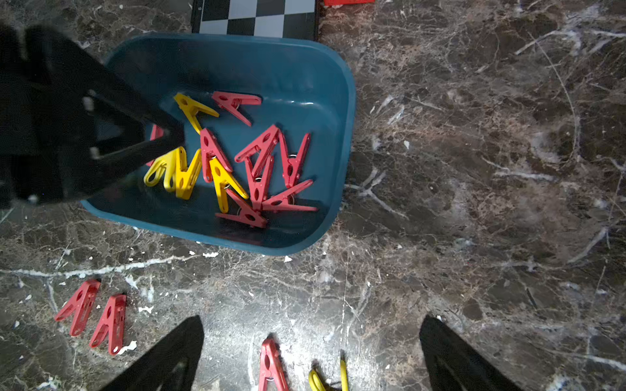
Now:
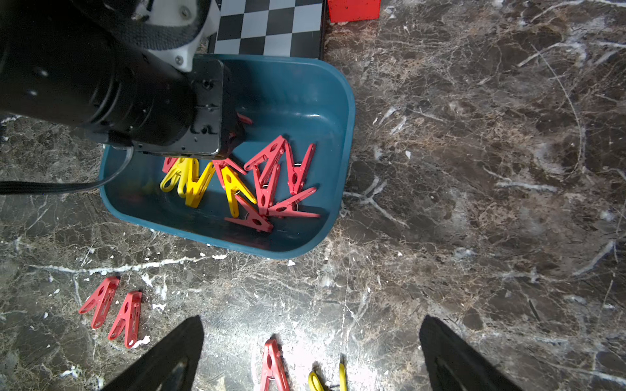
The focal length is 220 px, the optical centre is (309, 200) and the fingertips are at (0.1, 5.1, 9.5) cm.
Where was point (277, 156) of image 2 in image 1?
[271, 146]
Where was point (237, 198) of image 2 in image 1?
[227, 192]
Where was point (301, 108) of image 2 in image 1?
[295, 95]
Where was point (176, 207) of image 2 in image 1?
[161, 203]
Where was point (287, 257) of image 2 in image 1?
[284, 253]
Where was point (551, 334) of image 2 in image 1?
[547, 321]
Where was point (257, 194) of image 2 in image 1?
[249, 187]
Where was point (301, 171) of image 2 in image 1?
[297, 162]
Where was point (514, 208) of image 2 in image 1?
[512, 197]
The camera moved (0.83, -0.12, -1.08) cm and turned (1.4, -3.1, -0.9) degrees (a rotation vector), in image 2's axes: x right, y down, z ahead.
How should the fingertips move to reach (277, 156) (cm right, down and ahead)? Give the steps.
Match in image 1: (271, 146)
Lens distortion: small
With the camera's turn undone = (271, 146) rotated by (-1.4, 3.1, 0.9) degrees = (284, 152)
Parallax in x = 284 - 277 = 7 px, too small to triangulate
Depth ~ 24.8 cm
Right of the camera ~ -3.5 cm
Down from the camera ~ -4.7 cm
From the fingertips = (right, down, depth) - fingertips = (-3.5, -4.7, 24.8) - (0.1, 5.1, 9.5) = (-3.6, -9.8, 15.3) cm
Between the fingers? no
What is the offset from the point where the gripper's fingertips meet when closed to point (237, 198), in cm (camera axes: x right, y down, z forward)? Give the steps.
Match in image 1: (227, 192)
Lens distortion: small
With the camera's turn undone = (227, 192) rotated by (-1.4, 3.1, 0.9) degrees = (240, 196)
Parallax in x = 240 - 237 = 3 px, too small to triangulate
Depth ~ 24.6 cm
Right of the camera = (x - centre x) * depth / focal length = (237 - 309) * 24.6 / 220 = -8.1 cm
Down from the camera = (y - centre y) * depth / focal length = (198 - 200) * 24.6 / 220 = -0.2 cm
From the fingertips = (right, down, depth) - fingertips = (-8.1, -0.2, 24.6) - (0.1, 5.1, 9.5) = (-8.2, -5.3, 15.1) cm
Between the fingers? no
